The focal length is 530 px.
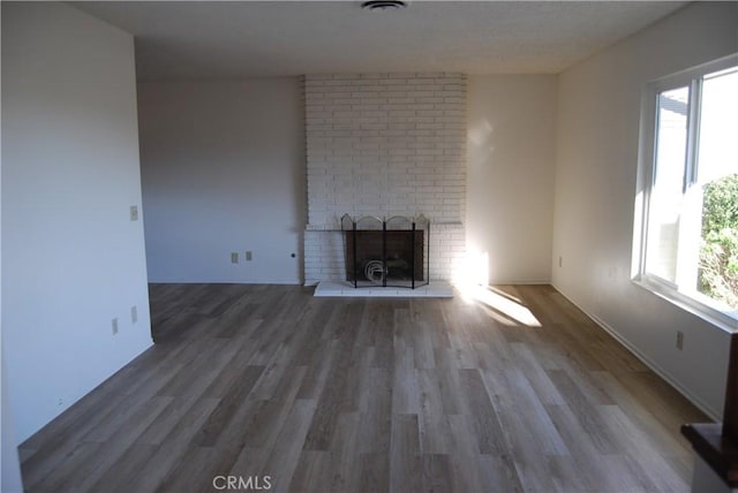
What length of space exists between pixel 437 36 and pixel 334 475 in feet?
10.3

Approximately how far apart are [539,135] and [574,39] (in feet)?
6.17

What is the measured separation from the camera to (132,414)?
300 cm

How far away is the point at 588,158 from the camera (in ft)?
16.0

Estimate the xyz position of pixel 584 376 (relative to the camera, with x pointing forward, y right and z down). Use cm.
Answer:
(346, 142, 85)

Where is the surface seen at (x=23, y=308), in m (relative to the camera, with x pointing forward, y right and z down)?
(2.74, -1.80, 0.32)

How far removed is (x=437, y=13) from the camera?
10.9 feet

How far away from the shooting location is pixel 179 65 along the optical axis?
5.05 m

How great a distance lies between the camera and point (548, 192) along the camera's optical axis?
19.6 ft

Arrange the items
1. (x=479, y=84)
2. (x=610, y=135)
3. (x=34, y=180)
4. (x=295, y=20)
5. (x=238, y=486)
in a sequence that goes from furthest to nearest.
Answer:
(x=479, y=84) → (x=610, y=135) → (x=295, y=20) → (x=34, y=180) → (x=238, y=486)

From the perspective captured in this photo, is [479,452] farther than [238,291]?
No

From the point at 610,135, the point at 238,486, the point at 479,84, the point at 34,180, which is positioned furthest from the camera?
the point at 479,84

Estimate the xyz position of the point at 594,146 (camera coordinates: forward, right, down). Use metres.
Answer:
(4.73, 2.03, -0.90)

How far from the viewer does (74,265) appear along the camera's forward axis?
3.18m

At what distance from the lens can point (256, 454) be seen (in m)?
2.55

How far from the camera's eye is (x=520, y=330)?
445 cm

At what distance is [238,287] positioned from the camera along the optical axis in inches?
241

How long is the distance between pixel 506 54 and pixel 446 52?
1.86ft

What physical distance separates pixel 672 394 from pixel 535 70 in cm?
366

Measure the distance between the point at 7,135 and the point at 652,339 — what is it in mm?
4050

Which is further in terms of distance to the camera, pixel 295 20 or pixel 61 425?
pixel 295 20

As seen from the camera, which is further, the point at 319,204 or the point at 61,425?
the point at 319,204

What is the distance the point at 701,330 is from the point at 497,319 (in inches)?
75.6
